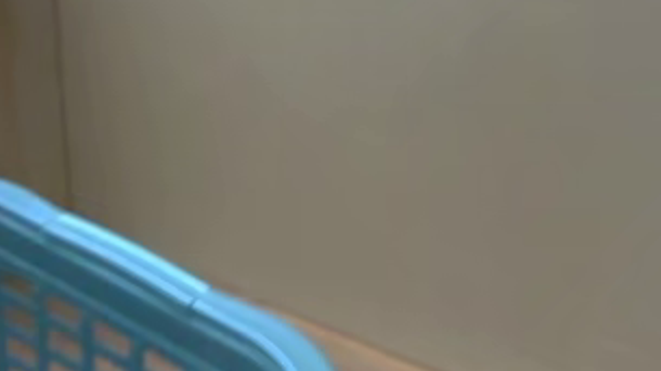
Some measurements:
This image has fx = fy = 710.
Please tell me the depth of point 81,280 as seen from the camera.
Maybe 36.7 cm.
Roughly how far is point 399,48 from point 508,192 in the actual scene?
I get 14.4 cm.
distance camera point 508,192
Roughly 55.9 cm.
If you measured straight from point 451,72 to point 653,85 with a ruler, what would you get?
approx 14.7 cm
Between point 66,172 and point 616,165, what's the distance?
They're about 58.6 cm apart.
Which is farther from the spot the photo was taken from, point 66,172 or point 451,72?
I think point 66,172.
how much farther is point 399,48 compared to point 653,85
I'd say 8.0 cm.
Quick one: depth of point 616,165?
It's roughly 50.7 cm from the lens.
